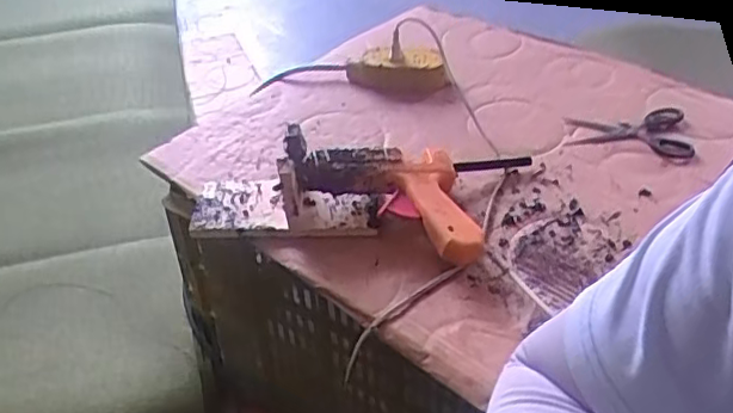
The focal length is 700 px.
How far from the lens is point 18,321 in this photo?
1001 millimetres

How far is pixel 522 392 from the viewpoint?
368mm

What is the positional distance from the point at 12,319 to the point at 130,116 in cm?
46.8

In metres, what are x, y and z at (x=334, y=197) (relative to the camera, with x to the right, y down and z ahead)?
(-0.034, -0.010, 0.749)

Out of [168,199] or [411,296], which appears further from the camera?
[168,199]

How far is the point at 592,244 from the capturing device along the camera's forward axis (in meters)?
0.70

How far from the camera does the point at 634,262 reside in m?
0.34

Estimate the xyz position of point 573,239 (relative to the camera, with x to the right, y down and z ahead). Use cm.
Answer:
(21.1, 3.3, 70.9)

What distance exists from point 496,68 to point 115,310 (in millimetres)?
648

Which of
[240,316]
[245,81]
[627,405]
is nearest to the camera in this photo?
[627,405]

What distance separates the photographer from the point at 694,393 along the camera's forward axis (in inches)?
12.18

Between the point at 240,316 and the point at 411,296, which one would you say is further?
the point at 240,316

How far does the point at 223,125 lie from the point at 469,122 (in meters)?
0.31

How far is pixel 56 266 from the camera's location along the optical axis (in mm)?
1063

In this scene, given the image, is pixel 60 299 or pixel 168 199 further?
pixel 60 299

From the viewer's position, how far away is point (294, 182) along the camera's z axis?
27.23 inches

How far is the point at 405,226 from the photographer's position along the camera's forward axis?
0.73 m

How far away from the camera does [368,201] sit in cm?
74.4

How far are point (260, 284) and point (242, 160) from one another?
175 millimetres

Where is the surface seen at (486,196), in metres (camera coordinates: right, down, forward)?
(0.132, -0.011, 0.768)

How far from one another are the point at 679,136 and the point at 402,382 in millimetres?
434

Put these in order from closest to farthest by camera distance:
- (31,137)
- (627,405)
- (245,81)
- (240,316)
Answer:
(627,405) → (240,316) → (31,137) → (245,81)

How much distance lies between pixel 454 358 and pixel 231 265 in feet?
1.23
